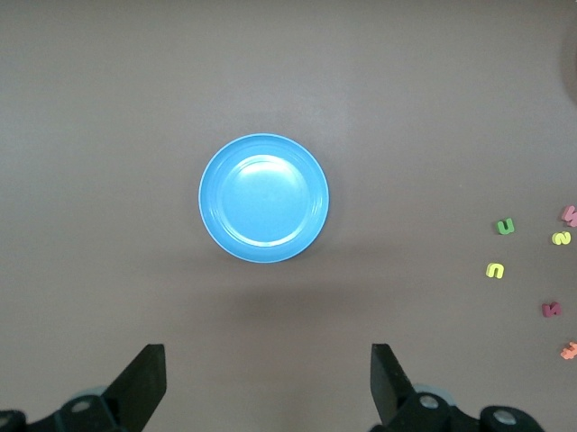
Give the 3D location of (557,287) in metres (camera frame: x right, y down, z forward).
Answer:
(0.442, 0.112, 0.574)

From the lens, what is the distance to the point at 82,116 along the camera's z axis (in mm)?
536

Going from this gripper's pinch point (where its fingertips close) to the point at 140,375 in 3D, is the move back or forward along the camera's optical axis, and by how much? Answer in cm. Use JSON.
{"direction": "back", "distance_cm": 3.9}

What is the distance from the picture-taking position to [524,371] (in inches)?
23.32

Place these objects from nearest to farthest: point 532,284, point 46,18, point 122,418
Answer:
point 122,418
point 46,18
point 532,284

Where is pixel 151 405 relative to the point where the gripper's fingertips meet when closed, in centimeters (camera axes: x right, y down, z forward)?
(-4.3, 1.0, -3.1)

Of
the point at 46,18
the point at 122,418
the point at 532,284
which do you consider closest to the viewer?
the point at 122,418

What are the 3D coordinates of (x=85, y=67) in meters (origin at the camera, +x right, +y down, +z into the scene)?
(-0.314, -0.233, 0.527)

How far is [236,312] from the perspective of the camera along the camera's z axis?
0.576 metres

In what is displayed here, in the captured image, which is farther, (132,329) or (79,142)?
(132,329)

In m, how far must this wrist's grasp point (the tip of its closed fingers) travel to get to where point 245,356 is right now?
0.458

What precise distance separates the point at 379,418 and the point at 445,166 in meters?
0.441

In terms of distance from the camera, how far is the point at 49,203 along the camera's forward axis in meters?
0.552

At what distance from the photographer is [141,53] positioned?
0.525 meters

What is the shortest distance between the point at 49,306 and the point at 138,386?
1.884 feet

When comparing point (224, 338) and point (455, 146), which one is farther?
point (224, 338)

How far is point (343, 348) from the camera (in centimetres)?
58.4

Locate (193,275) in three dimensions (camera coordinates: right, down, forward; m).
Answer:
(-0.159, 0.091, 0.568)

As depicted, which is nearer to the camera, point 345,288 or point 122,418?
point 122,418

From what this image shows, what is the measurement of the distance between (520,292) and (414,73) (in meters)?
0.398

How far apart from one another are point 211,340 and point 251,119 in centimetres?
36.7

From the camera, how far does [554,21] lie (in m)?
0.522

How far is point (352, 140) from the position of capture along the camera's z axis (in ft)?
1.781

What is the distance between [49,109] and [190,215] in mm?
271

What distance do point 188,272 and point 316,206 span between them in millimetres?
233

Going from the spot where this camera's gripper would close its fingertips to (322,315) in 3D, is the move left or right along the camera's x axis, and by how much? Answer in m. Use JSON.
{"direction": "right", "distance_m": 0.062}

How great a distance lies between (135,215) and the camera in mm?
555
